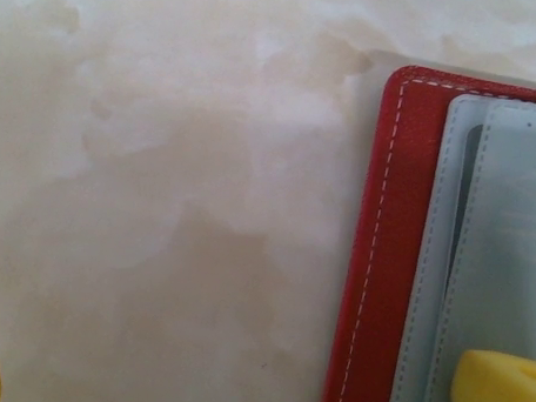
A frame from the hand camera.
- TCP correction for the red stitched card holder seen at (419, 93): 4.0 centimetres to the right / 5.0 centimetres up.
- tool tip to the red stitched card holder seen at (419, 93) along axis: 2.7 centimetres.
